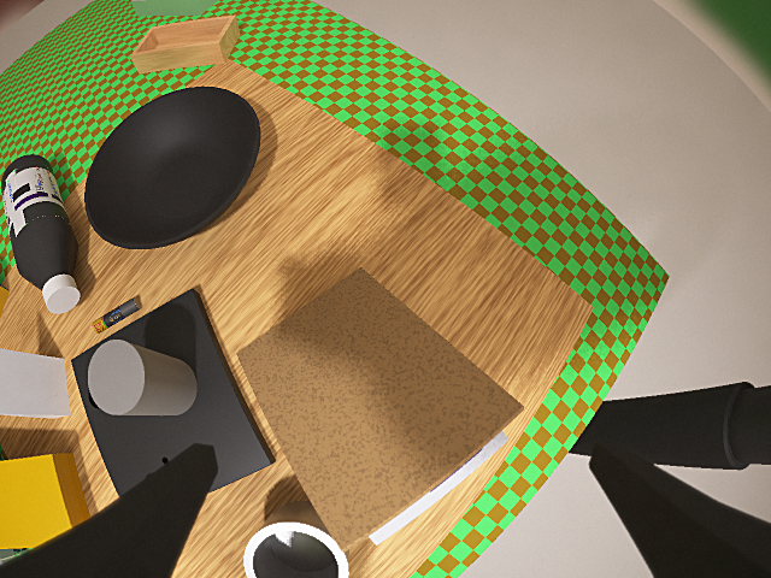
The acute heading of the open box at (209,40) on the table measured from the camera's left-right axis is 3 deg.
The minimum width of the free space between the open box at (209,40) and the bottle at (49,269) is 5.9 inches.
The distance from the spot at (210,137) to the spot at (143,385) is 8.8 inches.
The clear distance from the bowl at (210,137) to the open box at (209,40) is 3.5 inches.
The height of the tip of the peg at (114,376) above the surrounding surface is 2.7 inches.
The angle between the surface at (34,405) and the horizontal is 76 deg.
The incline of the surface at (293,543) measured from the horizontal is 0 deg.
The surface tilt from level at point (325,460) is 34 deg.
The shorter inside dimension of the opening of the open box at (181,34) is 1.8 inches.
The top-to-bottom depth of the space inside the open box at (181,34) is 0.9 inches.
